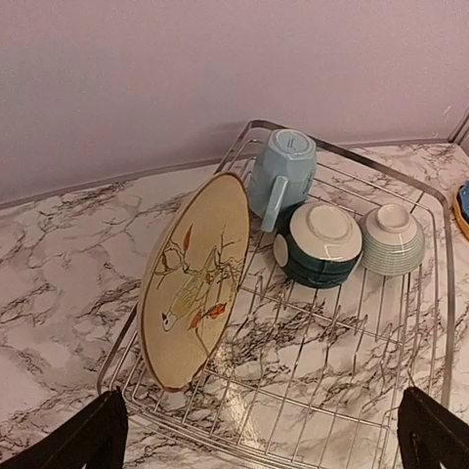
Question: What lateral correction lines the TCP up with the pale blue mug in centimetres? A rough figure will do.
Answer: 3 cm to the right

Question: Is the cream bird-motif plate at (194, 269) still farther away than 11 cm along the line the tool tip is pointing? True or false?
Answer: True

Question: How much more must the gripper move forward for its fingers to be level with the pale blue mug in centimetres? A rough figure will do.
Answer: 32 cm

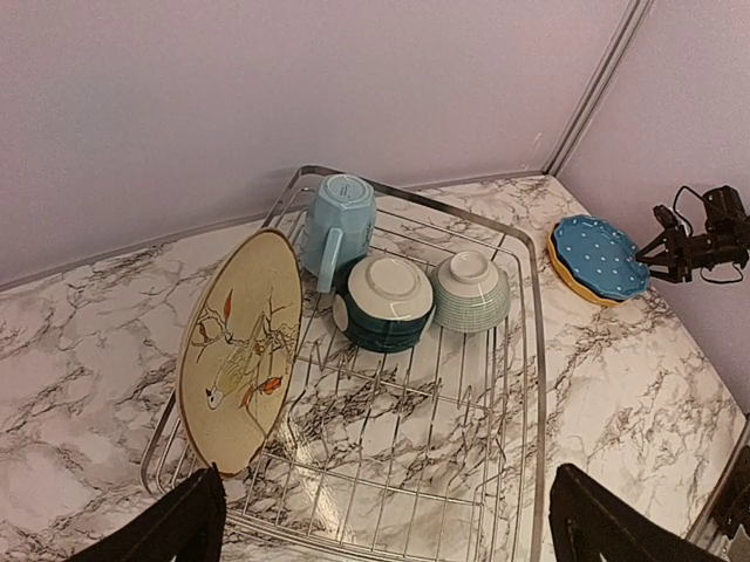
Question: What lateral correction lines the TCP up with the cream bird-motif plate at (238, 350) in centimetres? A rough figure will do.
Answer: 12 cm to the left

Question: Is the cream bird-motif plate still farther away than 30 cm along the line the tool tip is pointing? True or false?
Answer: False

Question: How much more must the gripper move forward for its fingers to be level with the pale blue mug in centimetres? A rough figure will do.
Answer: 33 cm

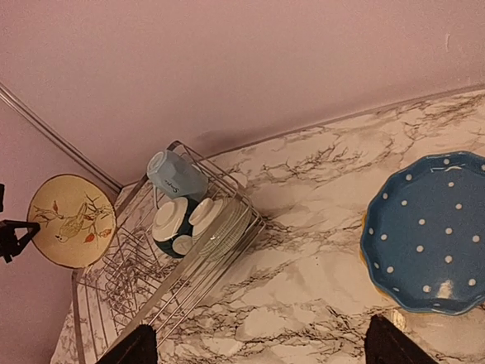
Question: What lateral correction lines the TCP up with the blue plate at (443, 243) in centimetres? A rough figure will do.
Answer: 20 cm to the right

Question: Is the blue plate still farther away than 8.1 cm along the line the tool tip is pointing? True or false?
Answer: True

